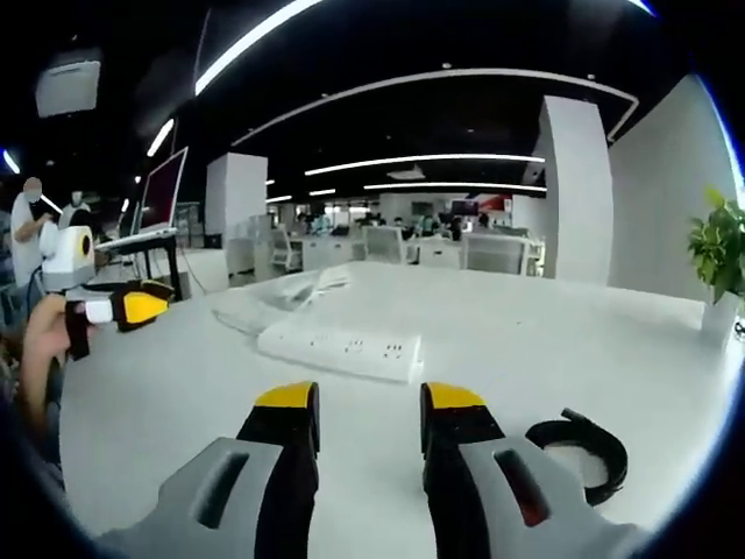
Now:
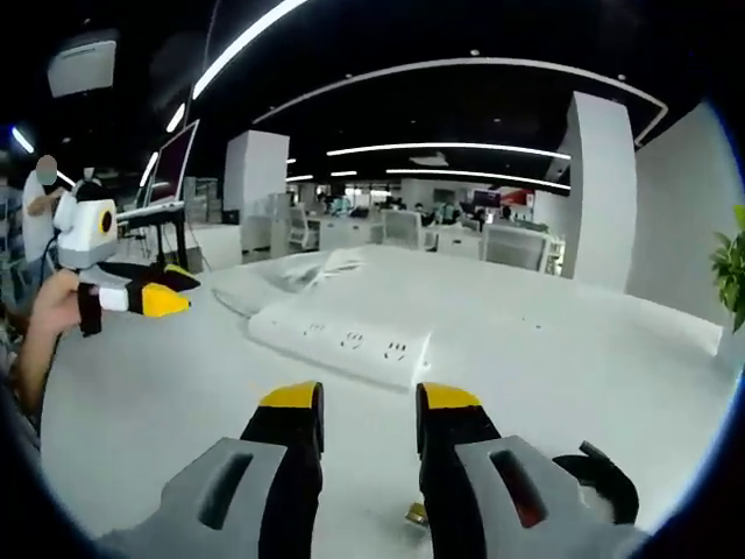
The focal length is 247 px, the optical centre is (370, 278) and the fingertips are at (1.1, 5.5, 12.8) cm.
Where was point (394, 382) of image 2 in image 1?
[393, 378]
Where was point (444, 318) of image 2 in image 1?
[431, 323]
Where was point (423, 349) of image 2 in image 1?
[415, 350]
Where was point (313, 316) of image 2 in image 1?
[315, 329]
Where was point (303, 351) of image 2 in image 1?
[311, 360]
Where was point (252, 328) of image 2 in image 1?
[260, 345]
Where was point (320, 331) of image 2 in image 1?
[325, 341]
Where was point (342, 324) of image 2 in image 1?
[344, 333]
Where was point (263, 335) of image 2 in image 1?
[271, 350]
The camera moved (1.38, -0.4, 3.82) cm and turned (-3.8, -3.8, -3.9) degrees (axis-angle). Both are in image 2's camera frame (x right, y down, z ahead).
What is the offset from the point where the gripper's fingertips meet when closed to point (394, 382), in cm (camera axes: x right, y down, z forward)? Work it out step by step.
Match in image 1: (393, 378)
Lens distortion: small
Without the rotation = (393, 378) rotated by (3.8, 3.8, 3.9) degrees = (403, 362)
Disparity in y = 362 - 382 = -20 px
Pixels from centre = 362 - 278 = 84 px
Depth = (focal length * move down - pixels from centre * move ahead) / disparity = (247 * (-0.4) - 84 * 3.82) / (-20) = (-98.8 - 320.88) / (-20) = -419.68 / (-20) = 21.0 cm
Right of the camera ≈ 2.1 cm
Down from the camera ≈ 9.4 cm
From the fingertips = (right, down, depth) - fingertips = (2.1, 9.4, 21.0) - (1.1, 5.5, 12.8) = (1.0, 3.9, 8.2) cm
Between the fingers? no
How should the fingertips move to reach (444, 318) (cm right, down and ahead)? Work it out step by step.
Match in image 1: (431, 323)
Lens distortion: small
Without the rotation = (431, 323) rotated by (3.8, 3.8, 3.9) degrees = (445, 312)
Disparity in y = 312 - 318 = -6 px, too small to triangulate
Depth by eye ≈ 36.6 cm
Right of the camera ≈ 11.3 cm
Down from the camera ≈ 6.1 cm
From the fingertips = (right, down, depth) - fingertips = (11.3, 6.1, 36.6) - (1.1, 5.5, 12.8) = (10.2, 0.6, 23.8) cm
Between the fingers? no
